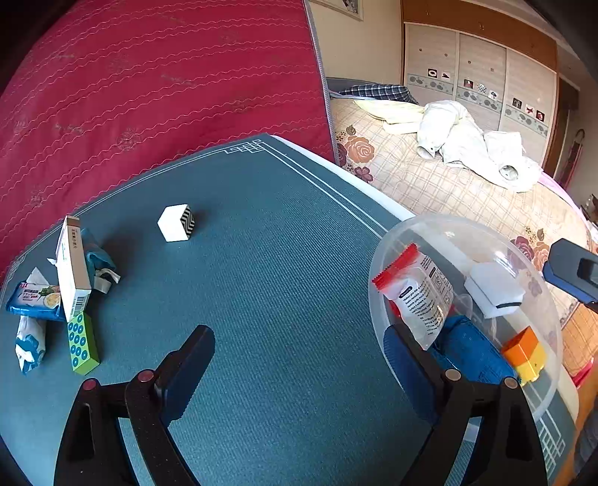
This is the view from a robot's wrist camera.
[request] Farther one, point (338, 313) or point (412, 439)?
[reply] It's point (338, 313).
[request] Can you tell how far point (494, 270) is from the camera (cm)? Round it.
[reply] The depth is 16 cm.
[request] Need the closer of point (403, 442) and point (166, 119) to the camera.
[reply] Point (403, 442), I think.
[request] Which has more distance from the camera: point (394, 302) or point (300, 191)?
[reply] Point (300, 191) is the farther one.
